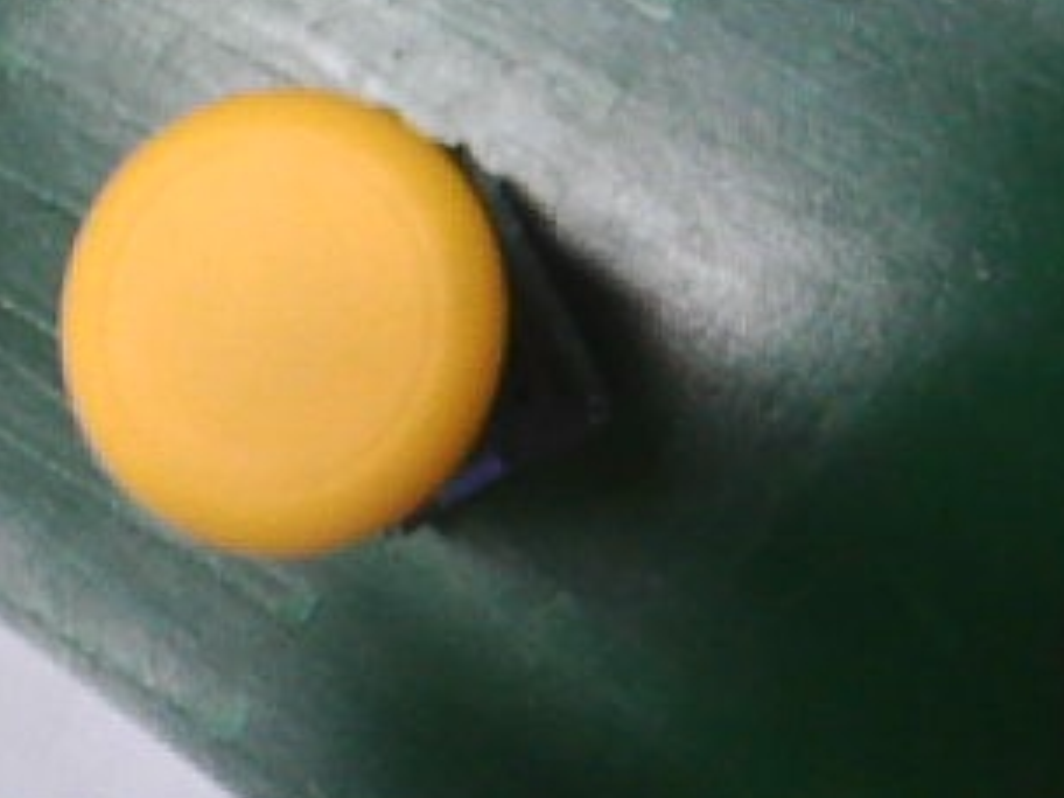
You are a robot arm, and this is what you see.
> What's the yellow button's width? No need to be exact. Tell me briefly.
The yellow button: about 4 cm.
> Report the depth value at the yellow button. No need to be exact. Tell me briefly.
The yellow button sits about 14 cm away.
